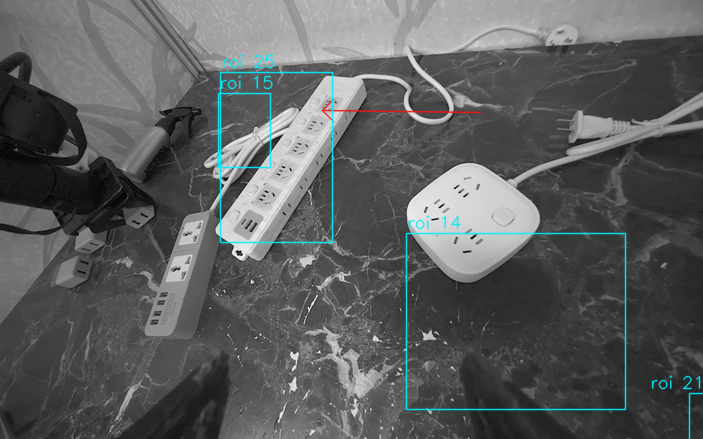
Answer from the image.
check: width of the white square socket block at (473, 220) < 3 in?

No.

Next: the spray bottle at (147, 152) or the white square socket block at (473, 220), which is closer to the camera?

The white square socket block is the nearer one.

